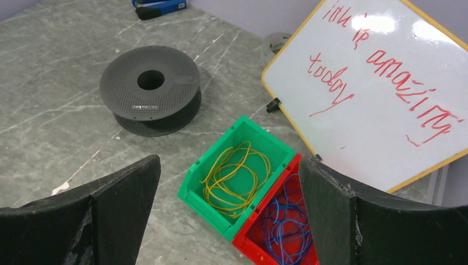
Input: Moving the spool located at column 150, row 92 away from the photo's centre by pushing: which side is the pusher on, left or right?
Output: right
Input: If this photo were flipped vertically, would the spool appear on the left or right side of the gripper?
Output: left
